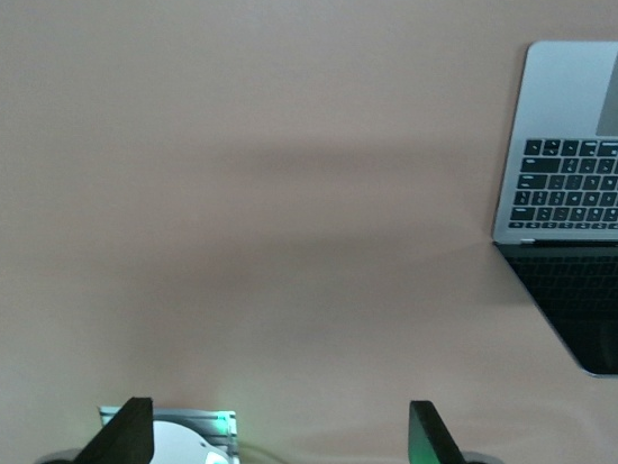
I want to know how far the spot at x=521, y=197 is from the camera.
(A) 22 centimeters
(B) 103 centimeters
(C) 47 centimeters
(C)
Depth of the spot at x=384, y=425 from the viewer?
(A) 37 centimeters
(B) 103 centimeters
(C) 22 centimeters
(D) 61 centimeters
(D)
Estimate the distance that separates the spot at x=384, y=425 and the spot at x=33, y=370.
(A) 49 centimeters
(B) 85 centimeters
(A)
